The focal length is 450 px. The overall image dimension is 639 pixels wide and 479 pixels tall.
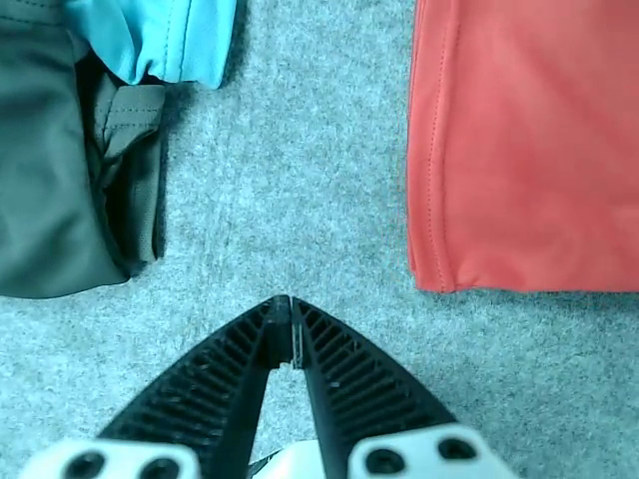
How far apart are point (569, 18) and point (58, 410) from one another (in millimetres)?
308

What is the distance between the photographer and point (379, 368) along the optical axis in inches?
3.83

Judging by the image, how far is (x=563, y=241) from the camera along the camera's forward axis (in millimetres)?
204

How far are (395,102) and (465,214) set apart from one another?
0.06 metres

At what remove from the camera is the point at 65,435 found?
242mm

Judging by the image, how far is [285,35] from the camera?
0.690 ft

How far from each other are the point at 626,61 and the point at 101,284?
25.2 centimetres

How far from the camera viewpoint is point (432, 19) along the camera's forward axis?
0.20 meters

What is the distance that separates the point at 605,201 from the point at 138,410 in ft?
0.68

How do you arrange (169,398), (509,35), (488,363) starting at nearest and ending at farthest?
(169,398) → (509,35) → (488,363)

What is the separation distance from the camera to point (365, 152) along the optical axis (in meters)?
0.21

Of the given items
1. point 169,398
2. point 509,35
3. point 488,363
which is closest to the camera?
point 169,398

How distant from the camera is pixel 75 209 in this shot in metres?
0.19

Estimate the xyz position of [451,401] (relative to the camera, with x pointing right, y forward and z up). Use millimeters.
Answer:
(71, 224, -82)

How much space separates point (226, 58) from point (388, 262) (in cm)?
11.9

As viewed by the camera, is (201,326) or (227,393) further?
(201,326)

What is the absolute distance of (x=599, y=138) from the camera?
0.20m

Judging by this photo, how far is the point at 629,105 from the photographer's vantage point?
196 millimetres

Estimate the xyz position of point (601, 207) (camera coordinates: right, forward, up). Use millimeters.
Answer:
(131, 203, 12)

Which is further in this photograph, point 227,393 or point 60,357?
point 60,357

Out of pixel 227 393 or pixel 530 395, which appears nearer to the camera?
pixel 227 393

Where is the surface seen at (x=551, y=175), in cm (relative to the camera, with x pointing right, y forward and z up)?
(10.8, 20.2, 2.6)

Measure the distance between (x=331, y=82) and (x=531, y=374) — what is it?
169 millimetres
